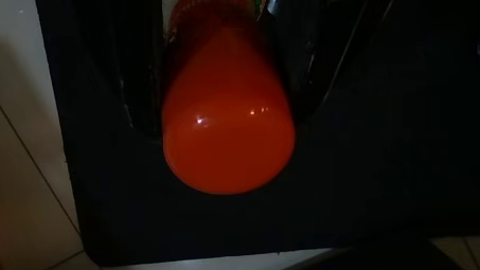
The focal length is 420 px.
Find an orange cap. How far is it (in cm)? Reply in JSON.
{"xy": [226, 113], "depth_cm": 6.9}
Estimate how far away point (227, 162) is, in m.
0.076
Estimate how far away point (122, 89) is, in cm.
7.4
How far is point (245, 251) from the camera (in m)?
0.745
